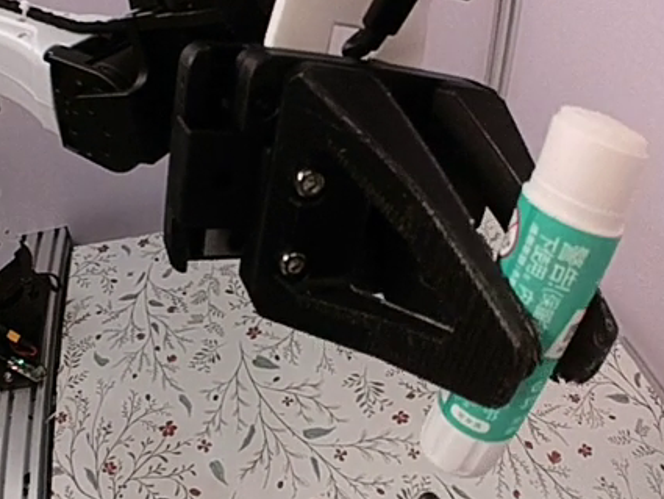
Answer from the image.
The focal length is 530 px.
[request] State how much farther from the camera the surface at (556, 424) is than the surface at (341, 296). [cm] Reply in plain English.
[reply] 42.4 cm more distance.
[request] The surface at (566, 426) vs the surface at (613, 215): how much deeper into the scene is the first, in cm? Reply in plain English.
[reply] 46.5 cm.
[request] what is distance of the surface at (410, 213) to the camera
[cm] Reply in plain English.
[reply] I'd say 9.2 cm.
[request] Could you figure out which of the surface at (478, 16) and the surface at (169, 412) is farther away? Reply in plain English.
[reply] The surface at (478, 16), I'd say.
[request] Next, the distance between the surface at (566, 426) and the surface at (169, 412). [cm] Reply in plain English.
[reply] Roughly 44.3 cm.
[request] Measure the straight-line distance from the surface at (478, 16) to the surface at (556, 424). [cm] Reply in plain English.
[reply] About 60.9 cm.
